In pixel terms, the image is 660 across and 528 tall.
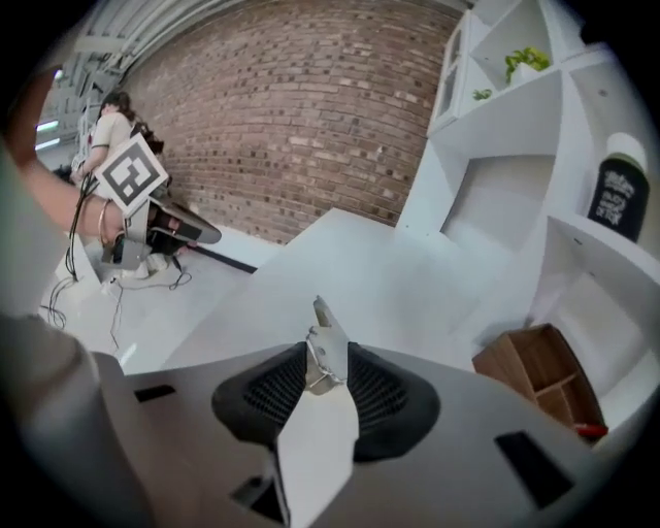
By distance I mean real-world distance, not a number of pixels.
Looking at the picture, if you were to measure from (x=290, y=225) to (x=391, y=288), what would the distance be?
36.08 inches

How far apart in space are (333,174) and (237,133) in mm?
742

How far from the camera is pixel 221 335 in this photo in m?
0.145

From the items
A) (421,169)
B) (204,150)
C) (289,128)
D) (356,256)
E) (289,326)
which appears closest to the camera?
(289,326)

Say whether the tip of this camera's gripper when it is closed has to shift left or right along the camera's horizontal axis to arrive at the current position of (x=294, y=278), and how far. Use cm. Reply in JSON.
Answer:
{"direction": "left", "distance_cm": 4.8}

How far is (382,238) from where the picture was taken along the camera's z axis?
564 millimetres

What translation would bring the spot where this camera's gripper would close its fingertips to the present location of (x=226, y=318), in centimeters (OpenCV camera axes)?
(-11.5, 0.7, 5.8)

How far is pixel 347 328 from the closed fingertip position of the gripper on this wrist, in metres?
0.099

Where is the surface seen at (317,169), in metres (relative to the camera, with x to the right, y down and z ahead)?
(-0.063, -0.586, 0.837)

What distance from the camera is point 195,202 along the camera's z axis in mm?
1112

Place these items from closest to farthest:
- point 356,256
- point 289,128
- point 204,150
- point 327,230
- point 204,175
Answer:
point 356,256, point 327,230, point 289,128, point 204,150, point 204,175

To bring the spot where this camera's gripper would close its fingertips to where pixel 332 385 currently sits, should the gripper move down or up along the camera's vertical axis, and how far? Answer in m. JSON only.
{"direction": "down", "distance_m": 0.055}

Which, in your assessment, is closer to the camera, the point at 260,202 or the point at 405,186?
the point at 405,186

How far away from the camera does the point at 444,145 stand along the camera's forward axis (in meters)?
0.519

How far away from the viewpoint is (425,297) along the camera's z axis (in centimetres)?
30.4

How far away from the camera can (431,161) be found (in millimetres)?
577

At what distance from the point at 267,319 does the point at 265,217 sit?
1051 millimetres

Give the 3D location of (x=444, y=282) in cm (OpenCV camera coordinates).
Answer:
(34.3, 4.0, 39.5)

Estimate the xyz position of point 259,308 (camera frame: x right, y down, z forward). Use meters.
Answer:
(-0.088, 0.052, 0.189)

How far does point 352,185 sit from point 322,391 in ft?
3.117

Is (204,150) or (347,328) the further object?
(204,150)

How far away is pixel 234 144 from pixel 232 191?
337mm

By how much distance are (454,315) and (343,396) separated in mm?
298

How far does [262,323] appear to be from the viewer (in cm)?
17.4

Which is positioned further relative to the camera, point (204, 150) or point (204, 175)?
point (204, 175)

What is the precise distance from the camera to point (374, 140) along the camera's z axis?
0.693m

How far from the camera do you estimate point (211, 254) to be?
131.7 cm
